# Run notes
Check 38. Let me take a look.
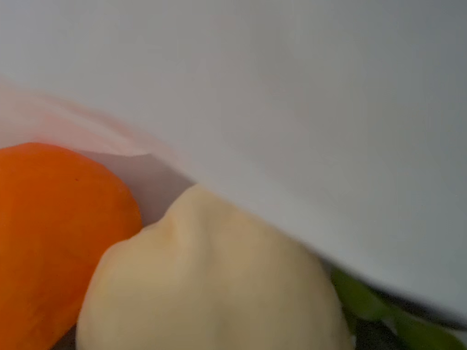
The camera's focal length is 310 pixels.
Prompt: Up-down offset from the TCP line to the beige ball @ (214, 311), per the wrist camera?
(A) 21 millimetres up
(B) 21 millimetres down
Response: A

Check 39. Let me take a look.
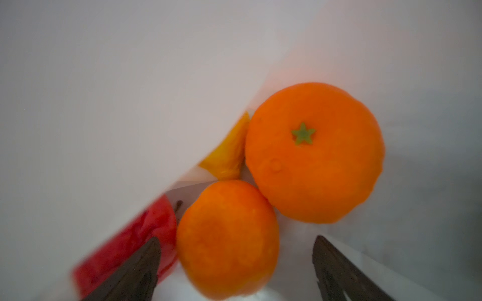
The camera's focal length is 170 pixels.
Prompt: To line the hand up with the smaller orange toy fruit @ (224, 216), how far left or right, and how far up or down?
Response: 6 millimetres left, 14 millimetres up

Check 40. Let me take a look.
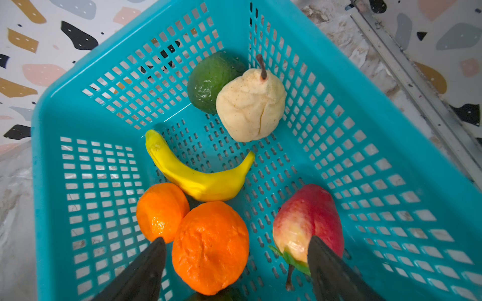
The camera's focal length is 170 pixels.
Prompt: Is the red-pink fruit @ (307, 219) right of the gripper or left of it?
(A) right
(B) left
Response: A

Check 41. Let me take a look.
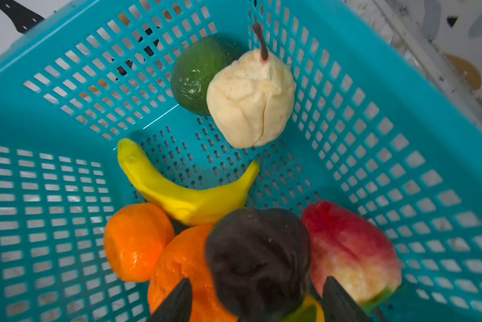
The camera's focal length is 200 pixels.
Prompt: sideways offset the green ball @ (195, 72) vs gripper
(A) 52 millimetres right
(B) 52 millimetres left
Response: B

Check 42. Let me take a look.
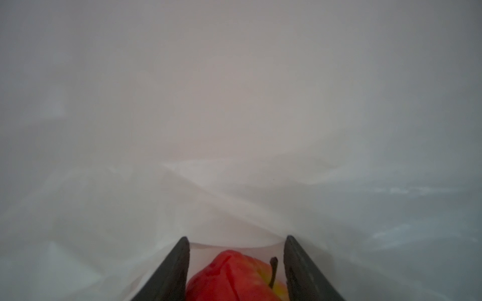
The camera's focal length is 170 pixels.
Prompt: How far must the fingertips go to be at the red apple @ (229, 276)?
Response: 15 millimetres

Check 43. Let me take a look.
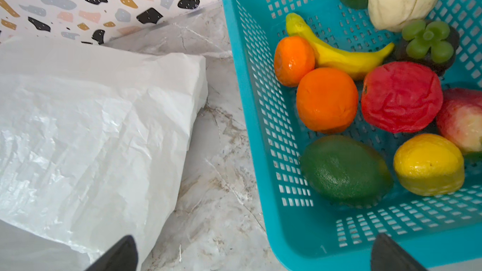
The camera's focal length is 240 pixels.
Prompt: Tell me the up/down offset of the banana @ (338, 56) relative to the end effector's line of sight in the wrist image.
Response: 13 millimetres up

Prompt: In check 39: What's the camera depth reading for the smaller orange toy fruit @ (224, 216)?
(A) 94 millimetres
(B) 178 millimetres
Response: A

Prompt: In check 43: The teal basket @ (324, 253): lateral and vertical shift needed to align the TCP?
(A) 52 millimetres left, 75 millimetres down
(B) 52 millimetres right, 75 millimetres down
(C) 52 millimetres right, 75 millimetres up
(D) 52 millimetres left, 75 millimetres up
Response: B

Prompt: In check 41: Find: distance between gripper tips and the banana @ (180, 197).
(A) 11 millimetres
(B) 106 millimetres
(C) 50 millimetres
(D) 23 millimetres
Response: B

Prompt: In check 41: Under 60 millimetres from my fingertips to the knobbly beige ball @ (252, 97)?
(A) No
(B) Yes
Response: A

